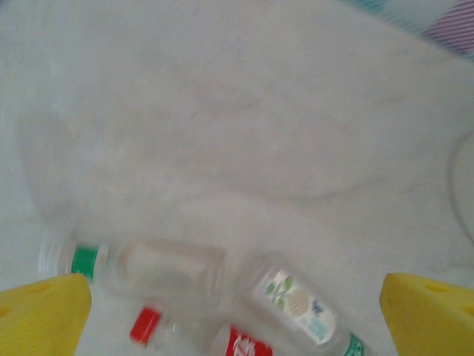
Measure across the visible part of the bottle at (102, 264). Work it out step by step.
Real span ≈ 17.2 cm
Endpoints: (39, 257), (220, 279)
Span in the image = sqrt((220 - 39)^2 + (279 - 257)^2) = 182 px
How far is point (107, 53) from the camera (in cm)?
35.2
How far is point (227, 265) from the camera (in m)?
0.32
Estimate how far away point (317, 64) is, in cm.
41.4
